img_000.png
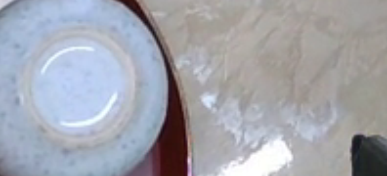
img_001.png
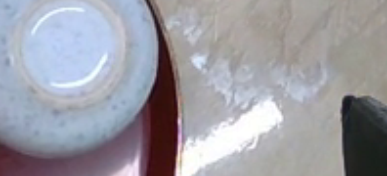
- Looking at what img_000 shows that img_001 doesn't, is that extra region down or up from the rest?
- Up
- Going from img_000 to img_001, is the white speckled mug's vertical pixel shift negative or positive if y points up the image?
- Positive
